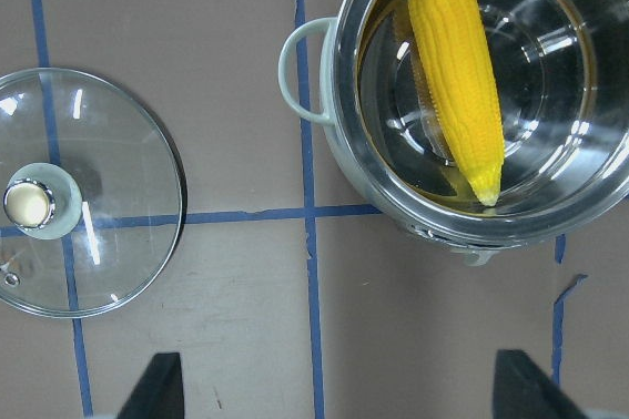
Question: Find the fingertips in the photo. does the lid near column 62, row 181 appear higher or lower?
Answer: higher

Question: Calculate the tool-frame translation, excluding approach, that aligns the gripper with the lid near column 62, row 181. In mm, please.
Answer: left 227 mm, up 28 mm

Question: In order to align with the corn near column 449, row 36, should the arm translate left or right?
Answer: right

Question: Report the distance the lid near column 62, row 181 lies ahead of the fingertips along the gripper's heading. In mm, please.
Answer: 305 mm

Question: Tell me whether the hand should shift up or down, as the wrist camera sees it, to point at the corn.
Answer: up

